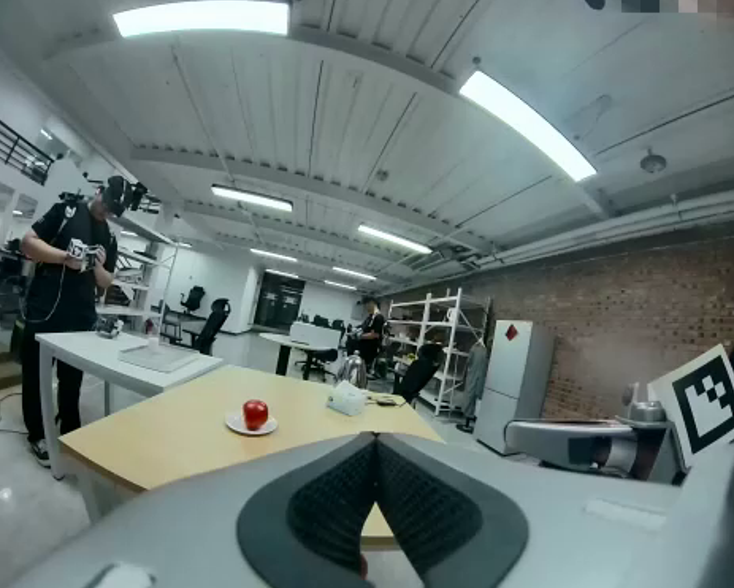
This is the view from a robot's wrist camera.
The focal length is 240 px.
Can you tell if pixel (211, 444) is closer to the camera than pixel (554, 181)?
=> yes
I need to know: is pixel (340, 119) nearer the camera than pixel (162, 308) is?
=> yes
which is nearer, pixel (386, 541) or pixel (435, 233)
=> pixel (386, 541)
distance from camera to pixel (357, 194)? Measure in meters. Digits only.
=> 3.13
How far is pixel (357, 194) located from pixel (554, 181)? Measure in meters. Digits only.
=> 2.31
Now find how far pixel (340, 119) is from pixel (211, 444). Measure in meters. Digits only.
=> 2.50
